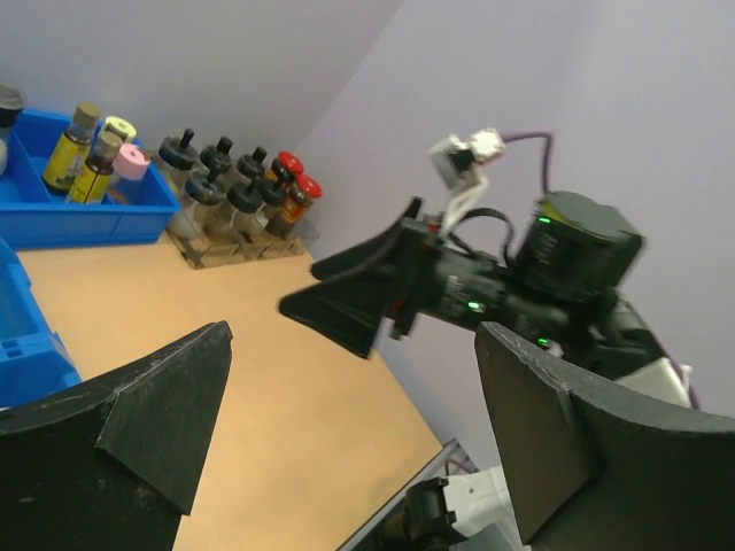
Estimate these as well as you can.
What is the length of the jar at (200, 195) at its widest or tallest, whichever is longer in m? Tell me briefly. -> Estimated 0.124 m.
